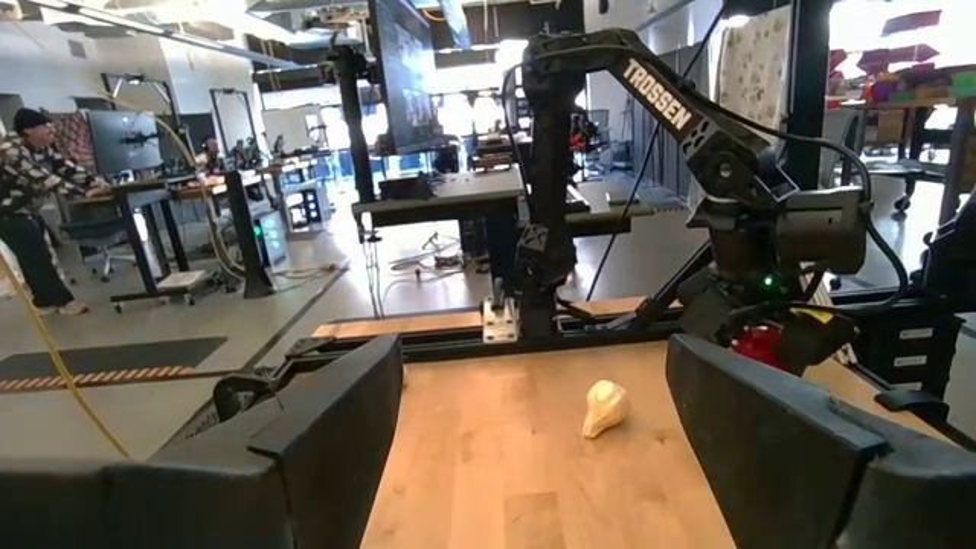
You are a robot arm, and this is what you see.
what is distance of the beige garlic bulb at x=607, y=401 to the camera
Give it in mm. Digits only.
515

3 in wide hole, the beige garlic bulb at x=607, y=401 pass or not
yes

